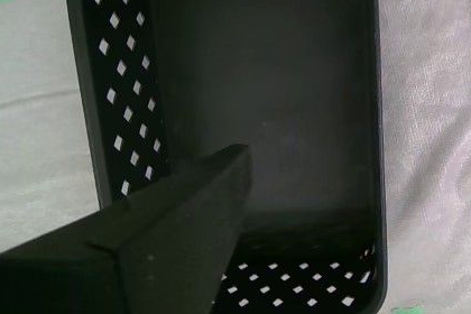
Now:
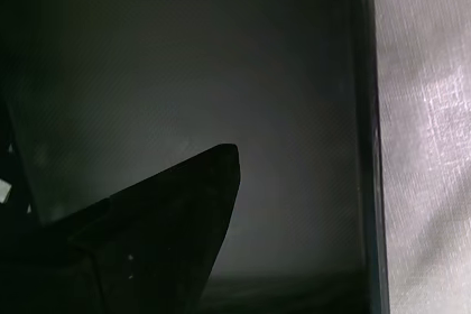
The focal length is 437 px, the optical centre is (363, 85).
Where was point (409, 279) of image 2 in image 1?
[400, 215]
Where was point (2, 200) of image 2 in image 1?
[156, 150]
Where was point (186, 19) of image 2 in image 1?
[272, 47]
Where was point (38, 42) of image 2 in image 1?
[184, 58]
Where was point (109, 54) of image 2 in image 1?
[225, 66]
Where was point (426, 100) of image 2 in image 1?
[410, 97]
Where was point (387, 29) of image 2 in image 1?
[388, 55]
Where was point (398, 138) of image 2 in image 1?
[393, 120]
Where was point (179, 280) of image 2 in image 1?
on the gripper
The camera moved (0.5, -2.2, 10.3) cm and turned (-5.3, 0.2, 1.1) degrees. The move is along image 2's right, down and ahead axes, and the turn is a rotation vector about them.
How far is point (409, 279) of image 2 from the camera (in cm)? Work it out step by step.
Match in image 1: (400, 215)
Lens distortion: small
Without the rotation = (400, 215) rotated by (5.3, -0.2, -1.1) degrees = (400, 171)
Shift in y = 171 - 279 = -108 px
Pixels from centre = 171 - 85 = 86 px
Depth = (focal length * move down - pixels from centre * move ahead) / shift = (437 * (-2.2) - 86 * 10.3) / (-108) = (-961.4 - 885.8) / (-108) = -1847.2 / (-108) = 17.1 cm
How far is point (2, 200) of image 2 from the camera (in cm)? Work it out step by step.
Match in image 1: (156, 150)
Lens distortion: too large to triangulate
Depth by eye ≈ 14.8 cm
